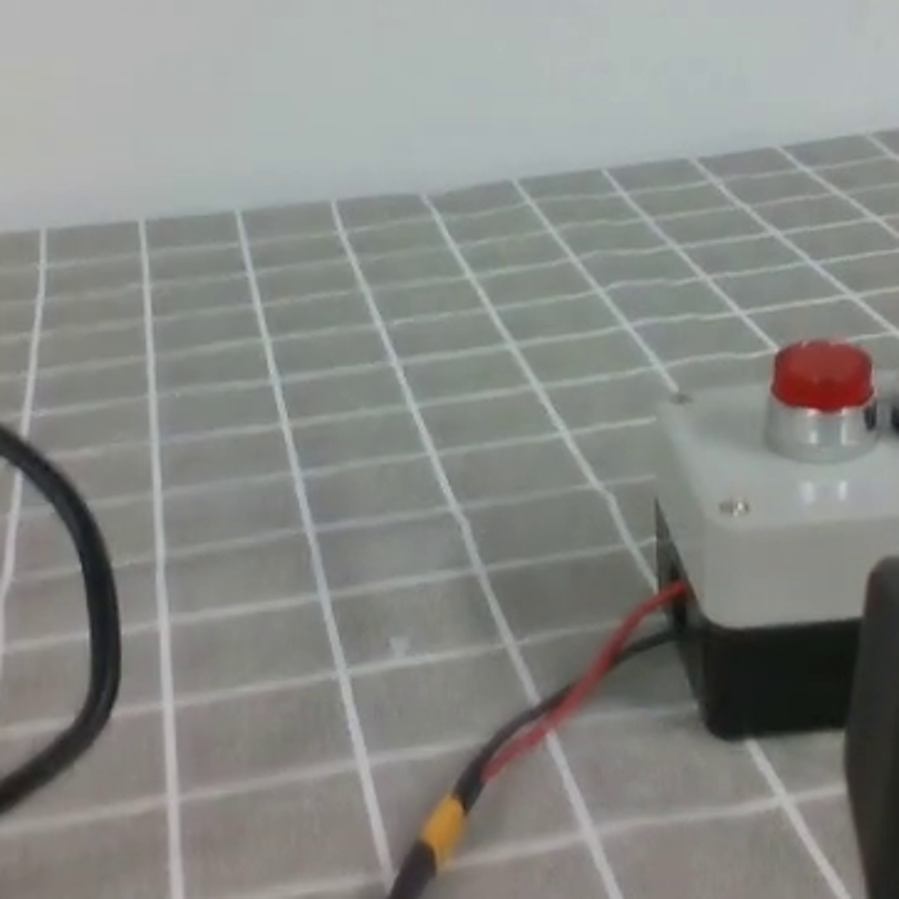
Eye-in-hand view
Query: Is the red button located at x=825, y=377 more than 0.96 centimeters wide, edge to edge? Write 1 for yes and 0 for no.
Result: 1
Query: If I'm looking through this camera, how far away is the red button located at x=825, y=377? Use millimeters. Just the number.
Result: 373
